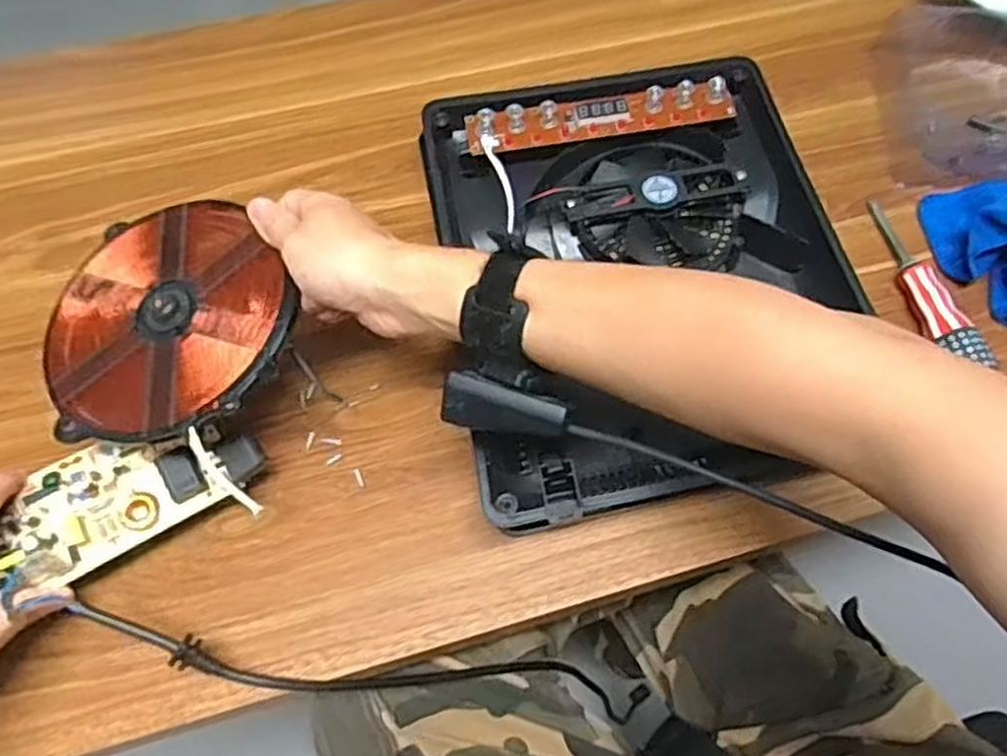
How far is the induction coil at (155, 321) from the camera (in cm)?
46.2
